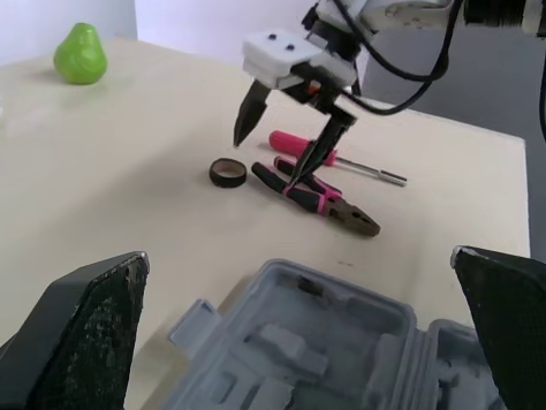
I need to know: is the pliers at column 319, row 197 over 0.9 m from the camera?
Nope
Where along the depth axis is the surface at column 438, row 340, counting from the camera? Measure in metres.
0.310 m
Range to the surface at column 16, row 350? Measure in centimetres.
5.9 cm
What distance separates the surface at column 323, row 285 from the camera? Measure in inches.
13.6 in
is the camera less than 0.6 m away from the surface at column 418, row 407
Yep
